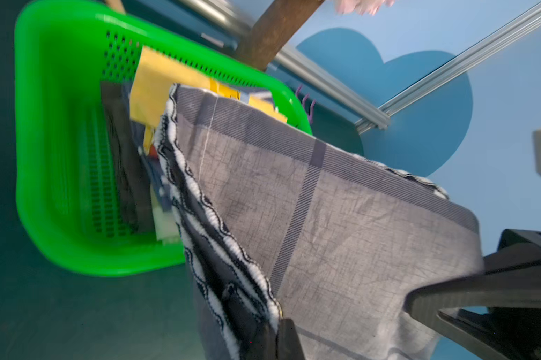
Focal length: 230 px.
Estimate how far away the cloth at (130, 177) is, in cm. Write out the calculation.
Physical span: about 17.8 cm
Edge pixels: (115, 83), (140, 232)
Span in pixels = sqrt((140 - 115)^2 + (232 - 83)^2) = 151 px
Depth = focal length * physical span / span in pixels = 230 * 17.8 / 151 = 27.1 cm
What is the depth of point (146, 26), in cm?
26.7
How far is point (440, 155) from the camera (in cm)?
67.5
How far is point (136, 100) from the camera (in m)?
0.266
